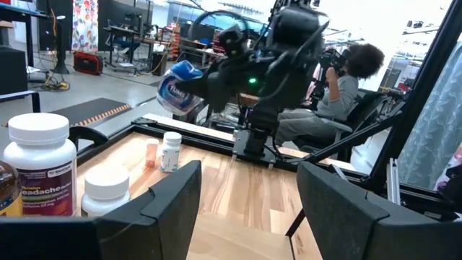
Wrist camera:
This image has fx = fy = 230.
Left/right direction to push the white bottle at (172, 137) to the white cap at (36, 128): left.
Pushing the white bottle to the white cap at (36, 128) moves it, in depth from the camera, closer
